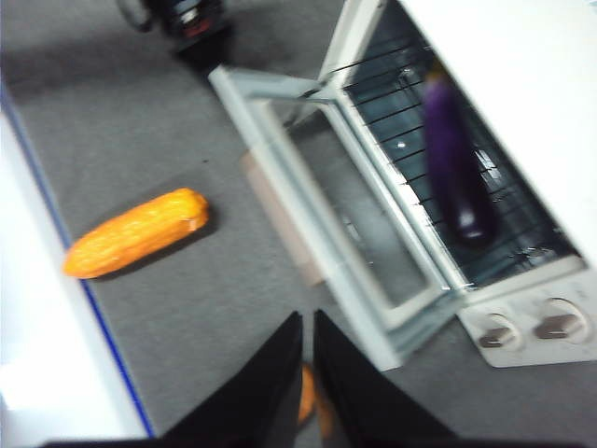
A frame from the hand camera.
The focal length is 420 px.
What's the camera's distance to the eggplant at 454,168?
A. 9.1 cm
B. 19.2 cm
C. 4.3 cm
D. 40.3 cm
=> D. 40.3 cm
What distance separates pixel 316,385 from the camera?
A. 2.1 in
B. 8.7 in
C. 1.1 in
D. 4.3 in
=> D. 4.3 in
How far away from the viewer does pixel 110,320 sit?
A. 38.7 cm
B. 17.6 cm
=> A. 38.7 cm
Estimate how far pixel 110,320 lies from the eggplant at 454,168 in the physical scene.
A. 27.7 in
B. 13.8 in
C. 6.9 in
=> B. 13.8 in
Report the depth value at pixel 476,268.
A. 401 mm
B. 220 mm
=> A. 401 mm
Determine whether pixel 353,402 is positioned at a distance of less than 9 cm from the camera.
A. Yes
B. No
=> A. Yes
